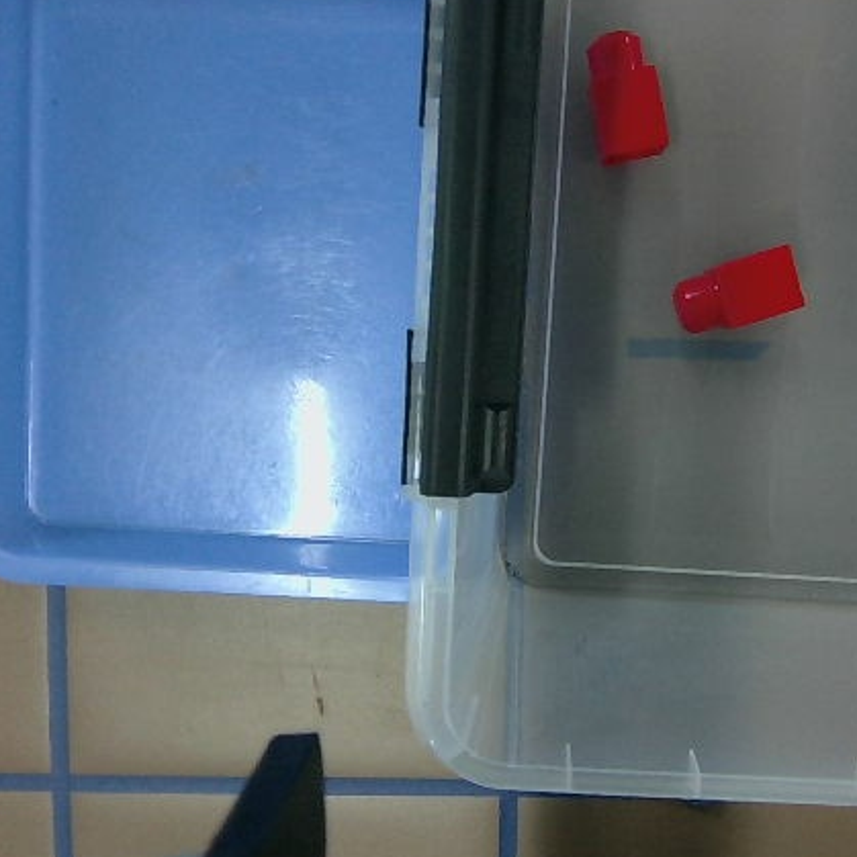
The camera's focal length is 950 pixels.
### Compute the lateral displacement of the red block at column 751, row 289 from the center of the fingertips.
right 8.5 cm

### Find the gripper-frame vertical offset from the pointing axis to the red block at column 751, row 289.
up 7.9 cm

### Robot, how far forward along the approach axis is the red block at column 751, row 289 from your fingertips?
29.8 cm

